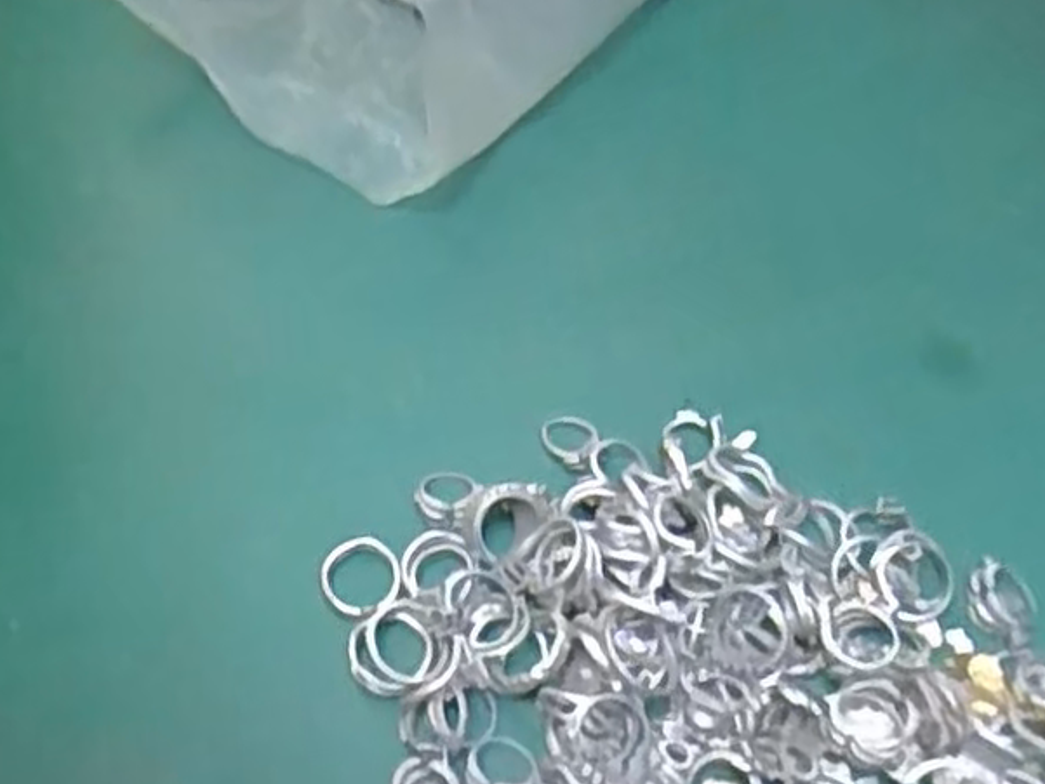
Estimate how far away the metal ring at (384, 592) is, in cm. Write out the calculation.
Endpoints: (359, 536), (359, 620)
Real span ≈ 2.3 cm
Span in pixels = 620 - 536 = 84 px
Focal length ≈ 1160 px
Distance = focal length * real span / span in pixels = 1160 * 2.3 / 84 = 31.8 cm
